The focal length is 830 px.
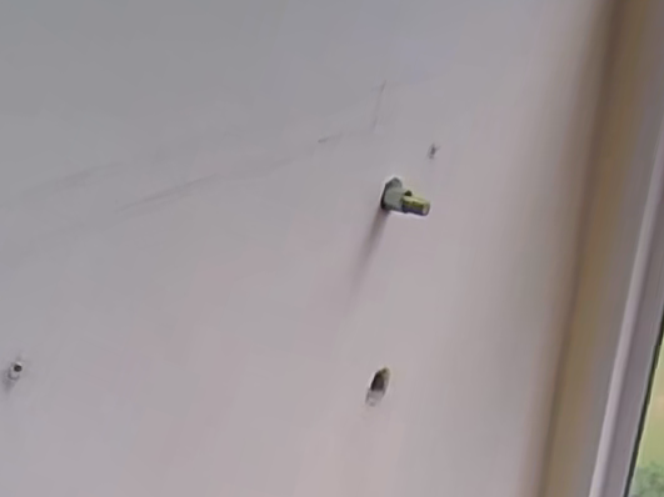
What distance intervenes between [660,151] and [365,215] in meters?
0.37

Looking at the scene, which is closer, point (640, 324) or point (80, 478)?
point (80, 478)

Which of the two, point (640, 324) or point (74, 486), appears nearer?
point (74, 486)

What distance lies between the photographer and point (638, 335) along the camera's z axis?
823 millimetres

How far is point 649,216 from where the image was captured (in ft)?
2.48

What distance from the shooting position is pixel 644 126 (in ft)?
2.27

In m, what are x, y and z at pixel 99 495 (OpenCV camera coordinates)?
(-0.118, 0.125, 0.427)

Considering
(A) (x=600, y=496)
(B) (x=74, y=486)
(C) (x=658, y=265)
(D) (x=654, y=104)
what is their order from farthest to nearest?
(A) (x=600, y=496)
(C) (x=658, y=265)
(D) (x=654, y=104)
(B) (x=74, y=486)

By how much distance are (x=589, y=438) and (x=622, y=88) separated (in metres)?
0.40

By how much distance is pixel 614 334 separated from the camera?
2.684 ft

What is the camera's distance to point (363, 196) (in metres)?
0.46

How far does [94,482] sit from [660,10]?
501 millimetres

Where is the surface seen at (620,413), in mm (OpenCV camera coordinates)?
(303, 174, 861)

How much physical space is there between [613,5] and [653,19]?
0.05m

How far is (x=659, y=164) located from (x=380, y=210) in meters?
0.37

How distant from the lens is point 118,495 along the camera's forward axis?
0.43 meters

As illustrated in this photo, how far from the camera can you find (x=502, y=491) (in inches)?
33.84

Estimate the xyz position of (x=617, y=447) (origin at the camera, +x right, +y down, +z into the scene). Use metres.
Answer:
(0.301, 0.210, 0.866)

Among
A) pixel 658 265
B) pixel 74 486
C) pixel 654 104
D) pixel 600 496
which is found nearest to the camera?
pixel 74 486

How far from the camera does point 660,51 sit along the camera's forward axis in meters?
0.64

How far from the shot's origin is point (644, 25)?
610 mm

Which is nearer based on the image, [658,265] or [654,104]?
[654,104]

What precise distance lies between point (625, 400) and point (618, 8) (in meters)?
0.45
